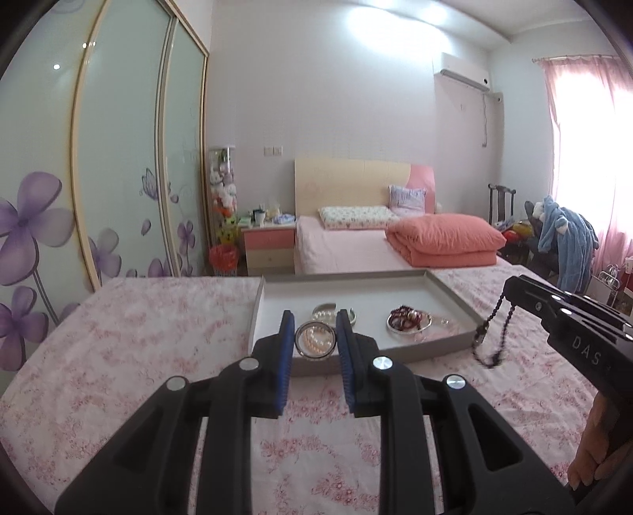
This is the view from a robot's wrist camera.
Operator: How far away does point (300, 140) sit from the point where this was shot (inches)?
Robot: 84.1 in.
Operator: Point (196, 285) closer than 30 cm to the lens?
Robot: No.
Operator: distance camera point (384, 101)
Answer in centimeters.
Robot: 206.4 cm.
